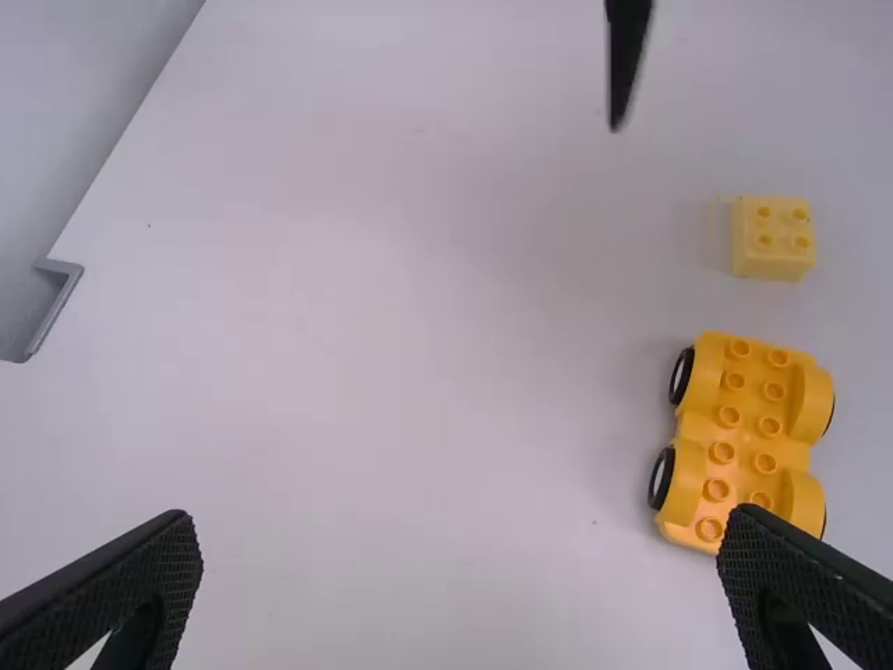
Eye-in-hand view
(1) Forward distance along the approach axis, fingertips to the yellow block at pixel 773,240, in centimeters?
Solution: 19.0
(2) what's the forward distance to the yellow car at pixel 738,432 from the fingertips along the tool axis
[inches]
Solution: 4.7
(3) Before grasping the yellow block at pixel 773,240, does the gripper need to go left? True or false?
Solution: false
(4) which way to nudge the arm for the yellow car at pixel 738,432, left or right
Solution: right
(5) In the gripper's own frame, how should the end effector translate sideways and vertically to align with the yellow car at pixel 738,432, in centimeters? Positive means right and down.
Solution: [11.8, 6.3]
